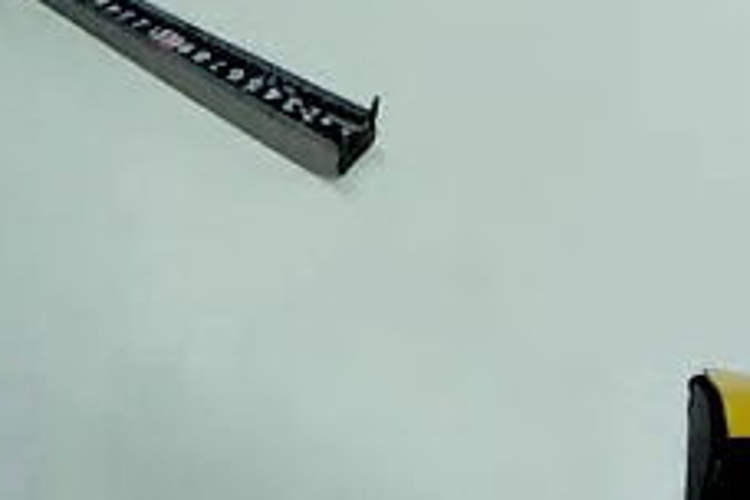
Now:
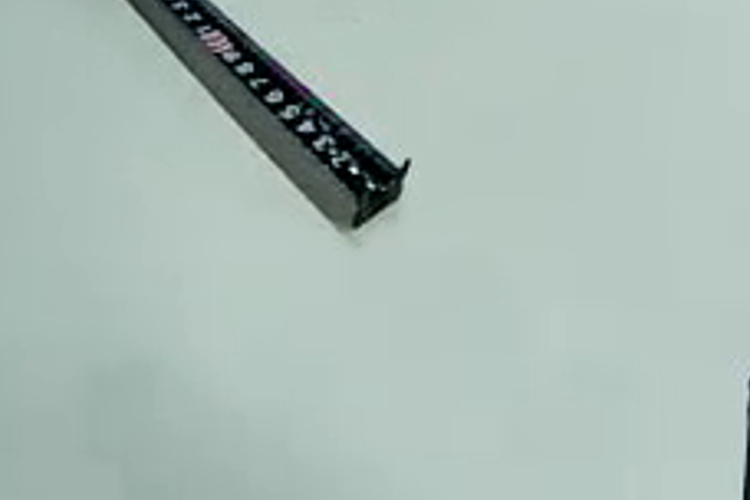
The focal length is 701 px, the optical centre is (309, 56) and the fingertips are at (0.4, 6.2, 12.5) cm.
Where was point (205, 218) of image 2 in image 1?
[193, 198]
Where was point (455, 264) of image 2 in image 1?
[441, 190]
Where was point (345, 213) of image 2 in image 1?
[328, 163]
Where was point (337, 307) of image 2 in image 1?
[331, 262]
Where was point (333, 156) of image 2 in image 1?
[304, 114]
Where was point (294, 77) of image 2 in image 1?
[249, 53]
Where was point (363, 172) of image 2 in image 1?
[336, 121]
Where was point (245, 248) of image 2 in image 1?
[238, 216]
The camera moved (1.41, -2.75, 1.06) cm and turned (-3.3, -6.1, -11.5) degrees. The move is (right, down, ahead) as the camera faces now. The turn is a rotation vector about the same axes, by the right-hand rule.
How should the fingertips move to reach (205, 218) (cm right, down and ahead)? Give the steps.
In image 1: (193, 198)
Lens distortion: small
Corrected for the turn = (193, 198) rotated by (3.3, 6.1, 11.5) degrees = (248, 137)
Shift in y = 137 − 218 = -81 px
Pixels from centre = 137 − 56 = 81 px
Depth = (focal length × move down − pixels from centre × move ahead) ÷ shift = (701 × (-2.75) − 81 × 1.06) ÷ (-81) = (-1927.75 − 85.86) ÷ (-81) = -2013.61 ÷ (-81) = 24.9 cm
Right of the camera ≈ -3.8 cm
Down from the camera ≈ 5.9 cm
Offset = (right, down, depth) − fingertips = (-3.8, 5.9, 24.9) − (0.4, 6.2, 12.5) = (-4.2, -0.3, 12.4) cm
If I closed now, would that point be between the fingertips? no
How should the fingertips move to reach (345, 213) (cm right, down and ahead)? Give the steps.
In image 1: (328, 163)
Lens distortion: small
Corrected for the turn = (328, 163) rotated by (3.3, 6.1, 11.5) degrees = (385, 132)
Shift in y = 132 − 213 = -81 px
Pixels from centre = 132 − 56 = 76 px
Depth = (focal length × move down − pixels from centre × move ahead) ÷ shift = (701 × (-2.75) − 76 × 1.06) ÷ (-81) = (-1927.75 − 80.56) ÷ (-81) = -2008.31 ÷ (-81) = 24.8 cm
Right of the camera = (x − centre x) × depth ÷ focal length = (345 − 309) × 24.8 ÷ 701 = 1.3 cm
Down from the camera = (y − centre y) × depth ÷ focal length = (213 − 56) × 24.8 ÷ 701 = 5.6 cm
Offset = (right, down, depth) − fingertips = (1.3, 5.6, 24.8) − (0.4, 6.2, 12.5) = (0.9, -0.6, 12.3) cm
If I closed now, would that point be between the fingertips? no
